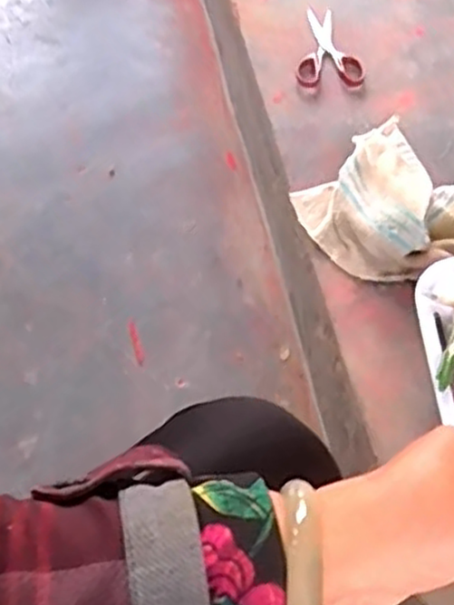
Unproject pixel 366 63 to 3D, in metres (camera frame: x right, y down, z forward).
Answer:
(0.180, -0.309, 0.919)

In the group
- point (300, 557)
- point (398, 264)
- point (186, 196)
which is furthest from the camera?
point (186, 196)

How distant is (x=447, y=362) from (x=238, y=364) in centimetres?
34.3

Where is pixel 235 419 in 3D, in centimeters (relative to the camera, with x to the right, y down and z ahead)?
(0.4, 6.5, 39.7)

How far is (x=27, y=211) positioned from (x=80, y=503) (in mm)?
783

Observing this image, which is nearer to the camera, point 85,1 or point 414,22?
point 414,22

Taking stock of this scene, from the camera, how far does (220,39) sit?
116.2 centimetres

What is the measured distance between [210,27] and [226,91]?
139mm

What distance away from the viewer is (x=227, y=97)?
1.12 m

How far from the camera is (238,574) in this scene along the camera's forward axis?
0.911ft

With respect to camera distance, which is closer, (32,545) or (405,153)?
(32,545)

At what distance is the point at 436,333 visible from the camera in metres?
0.65

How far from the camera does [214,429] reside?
1.291ft

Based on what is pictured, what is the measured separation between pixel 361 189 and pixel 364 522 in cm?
54.1

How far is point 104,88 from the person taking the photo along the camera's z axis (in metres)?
1.15

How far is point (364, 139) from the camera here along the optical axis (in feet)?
2.73

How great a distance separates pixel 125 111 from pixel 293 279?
16.47 inches

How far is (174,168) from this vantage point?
3.485 feet

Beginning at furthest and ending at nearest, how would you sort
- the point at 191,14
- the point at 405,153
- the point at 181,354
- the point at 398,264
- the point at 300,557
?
the point at 191,14, the point at 181,354, the point at 405,153, the point at 398,264, the point at 300,557

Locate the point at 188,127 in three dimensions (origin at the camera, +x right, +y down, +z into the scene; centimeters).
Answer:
(-6.0, -27.3, 109.9)

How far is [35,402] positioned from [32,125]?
464 millimetres

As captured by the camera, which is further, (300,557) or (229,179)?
(229,179)

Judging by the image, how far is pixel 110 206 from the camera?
1.02m
